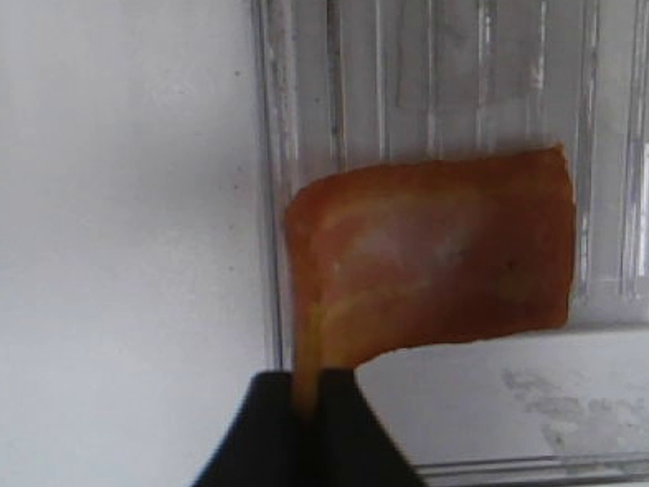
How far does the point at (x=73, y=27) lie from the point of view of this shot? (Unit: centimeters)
16.7 centimeters or so.

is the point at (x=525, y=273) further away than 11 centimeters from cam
Yep.

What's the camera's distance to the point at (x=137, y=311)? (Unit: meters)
It's about 0.185 meters away.

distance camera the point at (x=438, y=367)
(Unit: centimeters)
Looks like 18.9 centimeters.

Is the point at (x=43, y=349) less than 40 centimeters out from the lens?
Yep.

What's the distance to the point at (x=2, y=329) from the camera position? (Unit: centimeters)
It's roughly 18.4 centimeters from the lens.

